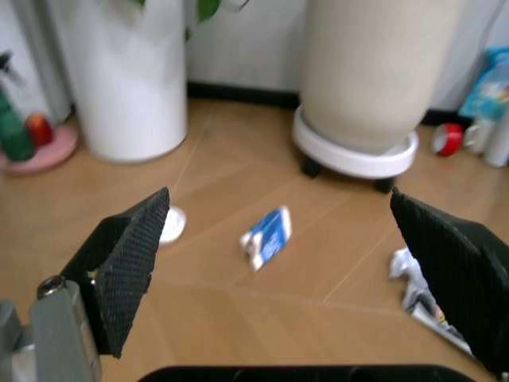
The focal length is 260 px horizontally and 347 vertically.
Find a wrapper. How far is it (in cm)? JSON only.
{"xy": [266, 234], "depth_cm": 57.3}
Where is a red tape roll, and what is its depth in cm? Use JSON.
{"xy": [449, 139], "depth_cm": 92.4}
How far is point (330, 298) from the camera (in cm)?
53.0
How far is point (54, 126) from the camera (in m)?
0.916
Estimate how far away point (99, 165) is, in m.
0.800
